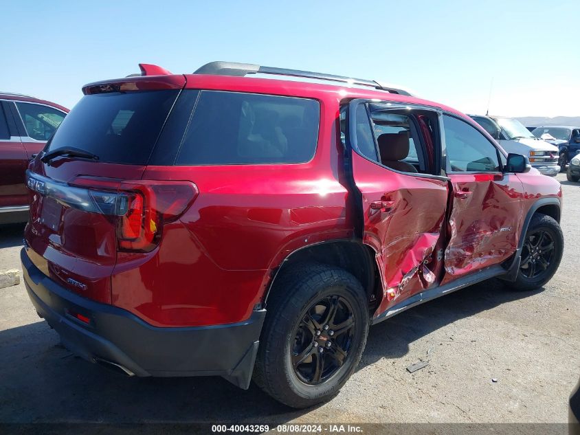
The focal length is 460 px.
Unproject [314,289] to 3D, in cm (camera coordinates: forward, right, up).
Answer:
(249, 13, -39)

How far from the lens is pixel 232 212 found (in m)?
2.17

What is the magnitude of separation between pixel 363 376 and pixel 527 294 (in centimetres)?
257

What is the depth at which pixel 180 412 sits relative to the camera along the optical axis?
2647 mm

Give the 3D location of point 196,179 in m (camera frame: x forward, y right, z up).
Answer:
(2.14, -0.44, 0.18)

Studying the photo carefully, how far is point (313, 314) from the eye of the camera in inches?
105

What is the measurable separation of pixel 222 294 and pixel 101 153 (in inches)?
37.6

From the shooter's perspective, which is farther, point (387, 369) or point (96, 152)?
point (387, 369)

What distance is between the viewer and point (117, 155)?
7.35 feet

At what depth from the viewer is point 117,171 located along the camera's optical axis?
7.04ft

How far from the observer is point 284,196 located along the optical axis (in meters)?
2.34

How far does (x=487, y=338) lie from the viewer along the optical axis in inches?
146

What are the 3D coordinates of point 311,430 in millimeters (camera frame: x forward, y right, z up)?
(2543, 121, -1190)

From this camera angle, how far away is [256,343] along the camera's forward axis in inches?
91.3

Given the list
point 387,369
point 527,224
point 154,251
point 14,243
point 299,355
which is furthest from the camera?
point 14,243

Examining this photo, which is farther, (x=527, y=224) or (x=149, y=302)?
(x=527, y=224)

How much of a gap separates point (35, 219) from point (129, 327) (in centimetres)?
109

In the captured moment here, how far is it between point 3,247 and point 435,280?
212 inches

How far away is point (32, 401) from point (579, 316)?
175 inches

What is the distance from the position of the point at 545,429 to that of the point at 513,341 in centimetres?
111

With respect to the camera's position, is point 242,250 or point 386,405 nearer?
point 242,250

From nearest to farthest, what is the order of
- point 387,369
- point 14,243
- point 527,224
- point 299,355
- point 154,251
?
point 154,251 → point 299,355 → point 387,369 → point 527,224 → point 14,243

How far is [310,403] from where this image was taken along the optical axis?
8.75ft
